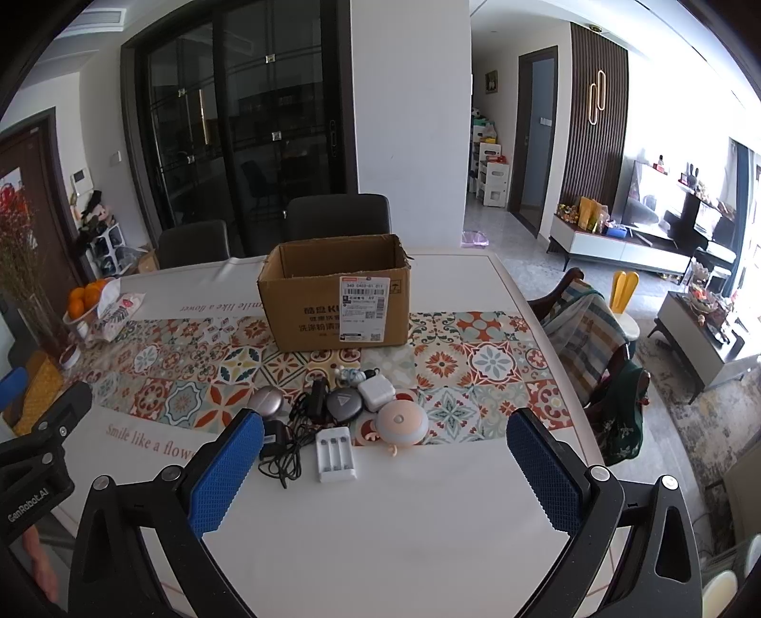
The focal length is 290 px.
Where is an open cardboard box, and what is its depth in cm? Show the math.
Pixel: (335, 296)
Edge pixels: (260, 298), (410, 288)
Span in the image = sqrt((410 - 260)^2 + (298 - 288)^2) = 150 px
Physical span ≈ 23.4 cm
Distance from the camera = focal length * physical span / span in the image = 290 * 23.4 / 150 = 45.2 cm
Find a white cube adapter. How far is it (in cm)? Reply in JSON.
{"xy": [375, 394], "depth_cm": 41.0}
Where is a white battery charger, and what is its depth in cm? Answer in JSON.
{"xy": [335, 453], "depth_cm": 36.3}
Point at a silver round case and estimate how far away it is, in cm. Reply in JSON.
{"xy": [268, 402], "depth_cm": 40.1}
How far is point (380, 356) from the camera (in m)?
0.51
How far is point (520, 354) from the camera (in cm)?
49.6
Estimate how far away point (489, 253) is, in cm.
80.1
